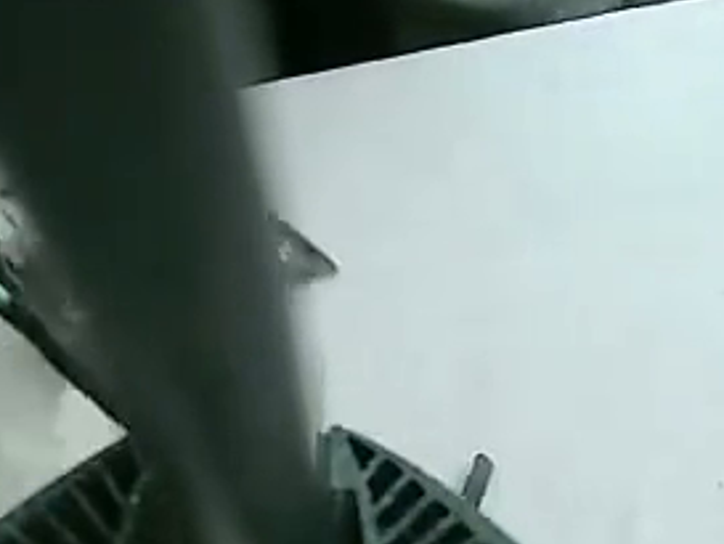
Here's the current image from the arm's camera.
When you look at this photo, can you tell me which of the two, the point at (x=688, y=78) or the point at (x=669, y=234), is positioned farther away from the camera that took it? Format: JSON Answer: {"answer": "point at (x=688, y=78)"}
What's the spatial distance between the point at (x=669, y=234) and the point at (x=640, y=468) (mm)? Format: JSON Answer: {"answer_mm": 87}
Estimate the distance between the camera and the point at (x=449, y=65). In mm, please. Format: JSON Answer: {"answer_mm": 453}
Depth of the point at (x=369, y=364) from the viewer (mm)? Format: JSON Answer: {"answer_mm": 341}
Is the point at (x=409, y=213) farther from the camera than the point at (x=714, y=529), or is it the other way around? Format: JSON Answer: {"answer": "point at (x=409, y=213)"}
Quick one: depth of the point at (x=640, y=468) (mm)? Format: JSON Answer: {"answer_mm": 297}
How far is the point at (x=688, y=78) located from the point at (x=369, y=364) (mm)? Format: JSON Answer: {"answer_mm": 157}
